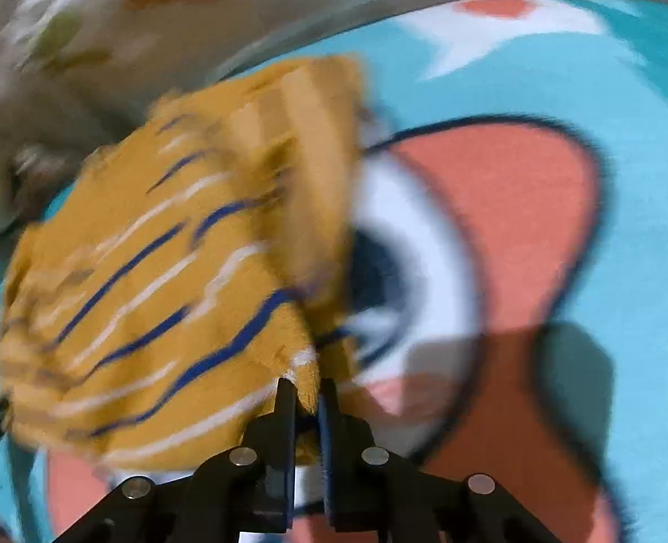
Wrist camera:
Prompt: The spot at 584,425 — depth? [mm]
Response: The camera is 96mm from the spot at 584,425.

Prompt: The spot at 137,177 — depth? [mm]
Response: The camera is 224mm from the spot at 137,177.

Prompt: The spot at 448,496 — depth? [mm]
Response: The camera is 65mm from the spot at 448,496.

